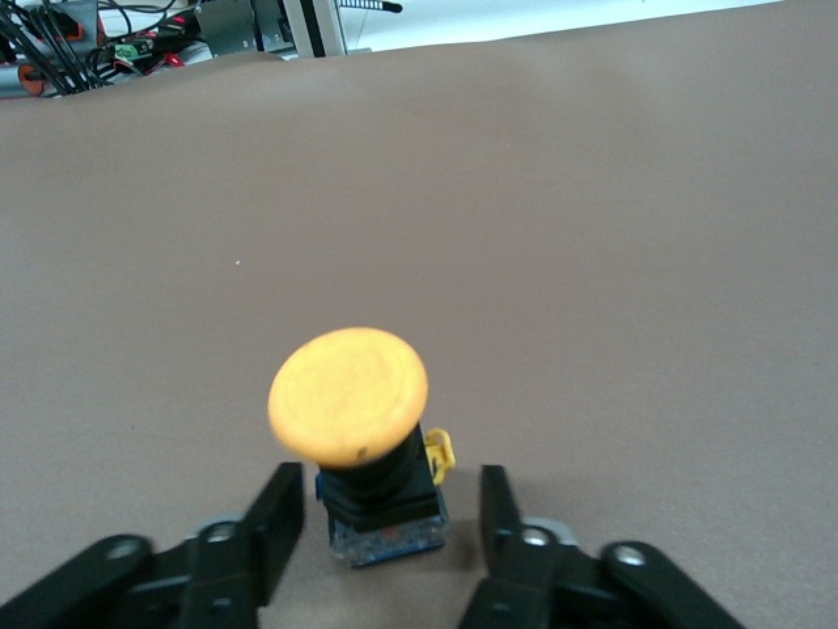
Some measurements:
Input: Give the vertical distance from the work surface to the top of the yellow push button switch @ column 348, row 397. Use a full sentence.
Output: The top of the yellow push button switch @ column 348, row 397 is 8.0 centimeters above the work surface.
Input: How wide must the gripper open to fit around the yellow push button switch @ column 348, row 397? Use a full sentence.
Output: The true width of the yellow push button switch @ column 348, row 397 is 3.5 centimeters.
